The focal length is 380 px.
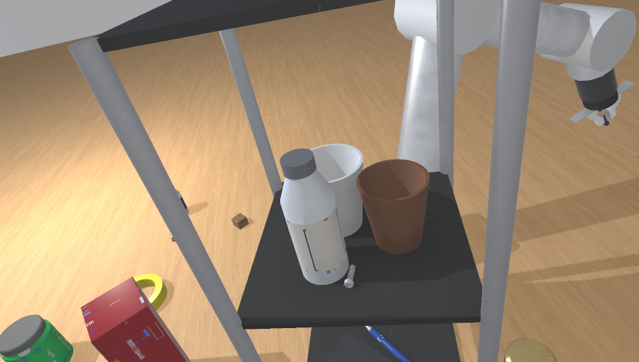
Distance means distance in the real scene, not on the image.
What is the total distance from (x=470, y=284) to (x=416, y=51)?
0.35 m

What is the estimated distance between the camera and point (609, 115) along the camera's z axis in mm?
784

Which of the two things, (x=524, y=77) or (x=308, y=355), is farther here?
(x=308, y=355)

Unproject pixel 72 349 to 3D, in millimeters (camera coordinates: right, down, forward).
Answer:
(-465, 317, 723)

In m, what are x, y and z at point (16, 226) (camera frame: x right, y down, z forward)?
(-0.913, 0.136, 1.157)

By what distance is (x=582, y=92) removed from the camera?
733mm

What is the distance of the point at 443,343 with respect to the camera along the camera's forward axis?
1.936 ft

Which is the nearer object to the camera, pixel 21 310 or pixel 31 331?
pixel 31 331

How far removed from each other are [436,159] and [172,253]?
2.109 ft

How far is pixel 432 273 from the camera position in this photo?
1.219 ft

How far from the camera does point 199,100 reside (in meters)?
1.78

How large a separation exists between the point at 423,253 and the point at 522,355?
0.18 m

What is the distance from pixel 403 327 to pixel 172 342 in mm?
356

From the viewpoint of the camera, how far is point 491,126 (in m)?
1.10

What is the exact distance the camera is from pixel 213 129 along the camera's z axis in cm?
147.3

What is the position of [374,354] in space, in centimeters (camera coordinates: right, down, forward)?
(7.3, 23.1, 50.8)

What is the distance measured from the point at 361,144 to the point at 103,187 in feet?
2.79

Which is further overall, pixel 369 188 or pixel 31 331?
pixel 31 331

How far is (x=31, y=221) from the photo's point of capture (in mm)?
1162

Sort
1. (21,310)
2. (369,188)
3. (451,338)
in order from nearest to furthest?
(369,188) → (451,338) → (21,310)

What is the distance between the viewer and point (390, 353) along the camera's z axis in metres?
0.59

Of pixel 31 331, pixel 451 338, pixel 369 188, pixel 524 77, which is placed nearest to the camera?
pixel 524 77

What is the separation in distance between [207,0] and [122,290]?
422mm
